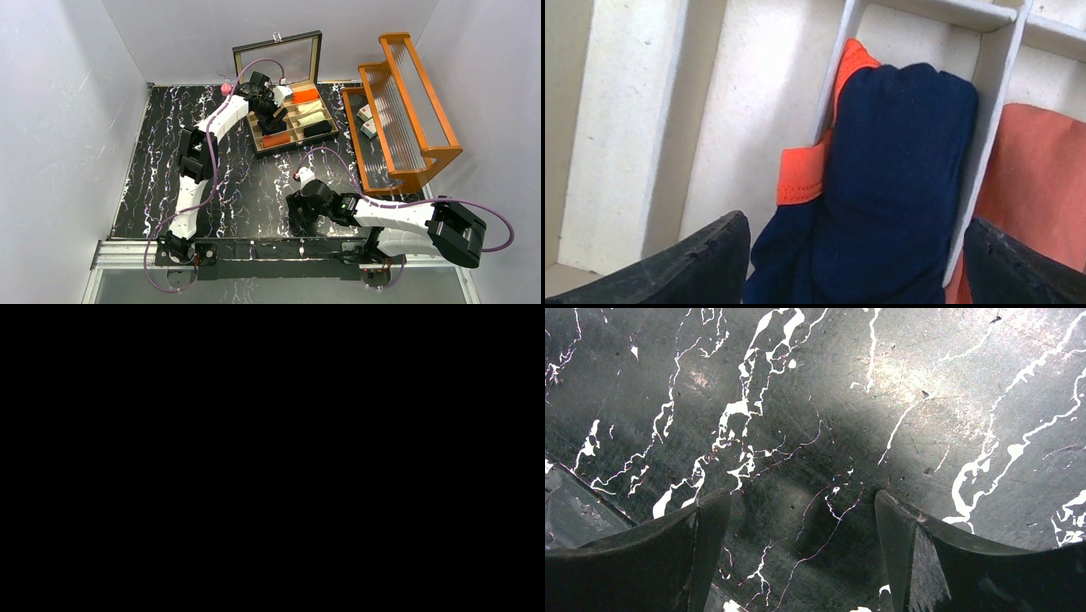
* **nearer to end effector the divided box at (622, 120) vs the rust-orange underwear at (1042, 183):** the rust-orange underwear
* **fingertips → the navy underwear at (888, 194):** 0.020 m
